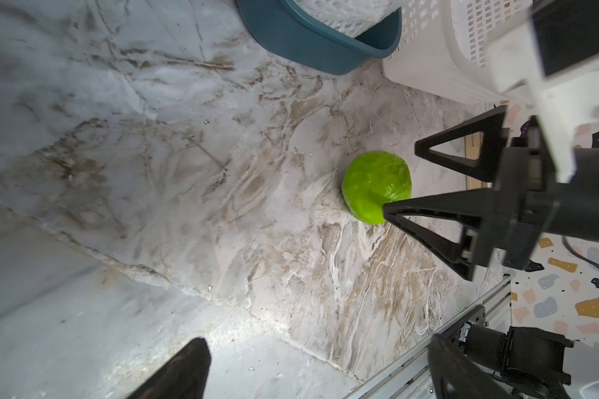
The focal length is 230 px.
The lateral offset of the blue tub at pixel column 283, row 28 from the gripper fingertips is 2.9 cm left.
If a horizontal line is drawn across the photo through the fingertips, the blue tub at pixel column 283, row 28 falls above it.
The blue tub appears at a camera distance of 18.4 cm.
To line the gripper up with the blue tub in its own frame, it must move 12.9 cm up.
